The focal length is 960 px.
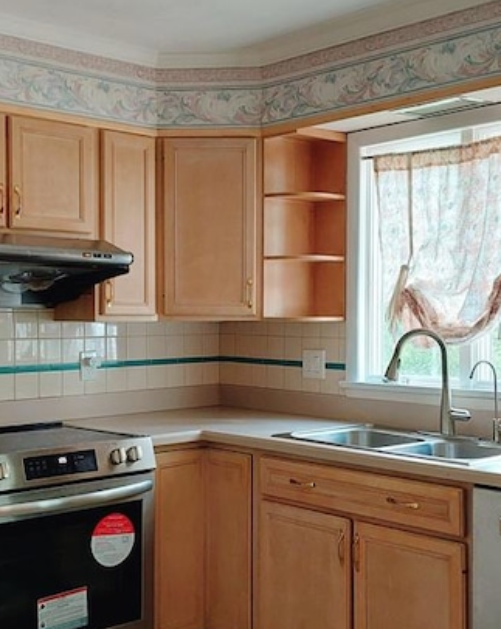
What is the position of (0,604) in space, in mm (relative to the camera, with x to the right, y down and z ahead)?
(-805, 938, 3059)

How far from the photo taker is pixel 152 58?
4005 mm

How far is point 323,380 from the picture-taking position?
4.18 metres

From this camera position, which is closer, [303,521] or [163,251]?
[303,521]

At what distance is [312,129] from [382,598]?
1902 mm

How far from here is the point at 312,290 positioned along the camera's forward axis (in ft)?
13.9

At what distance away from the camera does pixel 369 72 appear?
142 inches

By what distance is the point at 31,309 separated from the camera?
12.9 ft

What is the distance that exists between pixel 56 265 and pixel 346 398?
1.36 m

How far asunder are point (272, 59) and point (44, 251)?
1.31 metres

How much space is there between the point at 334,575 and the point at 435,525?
484 millimetres

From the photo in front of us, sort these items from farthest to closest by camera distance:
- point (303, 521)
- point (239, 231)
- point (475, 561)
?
point (239, 231) → point (303, 521) → point (475, 561)

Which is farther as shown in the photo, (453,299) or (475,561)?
(453,299)

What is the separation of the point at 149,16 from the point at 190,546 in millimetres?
2009

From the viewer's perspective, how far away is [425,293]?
3.87 m

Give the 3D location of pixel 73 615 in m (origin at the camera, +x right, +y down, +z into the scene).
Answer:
(-0.60, 1.03, 3.24)

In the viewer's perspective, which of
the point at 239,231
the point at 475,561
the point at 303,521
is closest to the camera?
the point at 475,561

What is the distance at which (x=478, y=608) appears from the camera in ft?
9.29

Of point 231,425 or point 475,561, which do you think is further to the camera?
point 231,425

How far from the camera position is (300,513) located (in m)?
3.38

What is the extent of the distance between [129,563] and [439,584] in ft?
3.69

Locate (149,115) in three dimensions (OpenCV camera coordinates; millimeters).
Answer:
(-418, -824, 4005)

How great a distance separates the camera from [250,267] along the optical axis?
398cm
